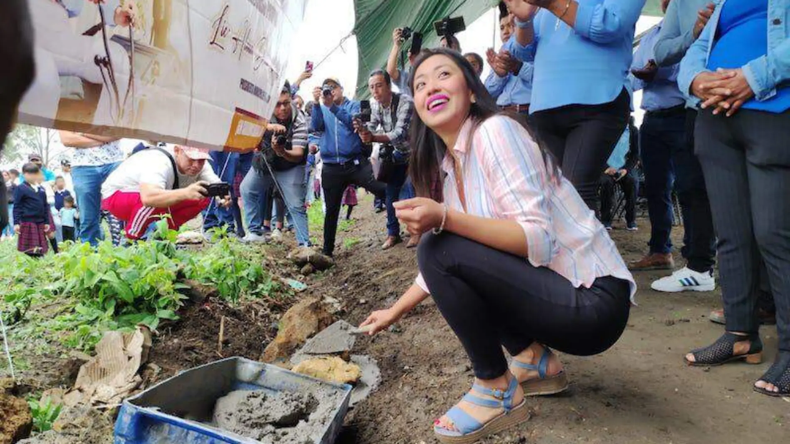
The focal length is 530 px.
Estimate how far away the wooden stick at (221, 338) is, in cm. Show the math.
Opposite edges: (222, 315), (219, 356)
Actual size ≈ 25.0 cm
Apparent size = √((222 − 219)² + (356 − 315)²) = 41 px
Depth = focal length × actual size ÷ apparent size = 530 × 25.0 ÷ 41 = 323.2 cm
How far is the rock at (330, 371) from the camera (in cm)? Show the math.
Opposite edges: (292, 366), (361, 375)
Actual size ≈ 31.3 cm
Apparent size = √((361 − 292)² + (375 − 366)²) = 70 px
Depth = focal length × actual size ÷ apparent size = 530 × 31.3 ÷ 70 = 237.0 cm
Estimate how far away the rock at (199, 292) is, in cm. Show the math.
Opposite edges: (183, 283), (216, 294)
Actual size ≈ 22.9 cm
Apparent size = √((216 − 183)² + (294 − 283)²) = 35 px
Depth = focal length × actual size ÷ apparent size = 530 × 22.9 ÷ 35 = 346.8 cm
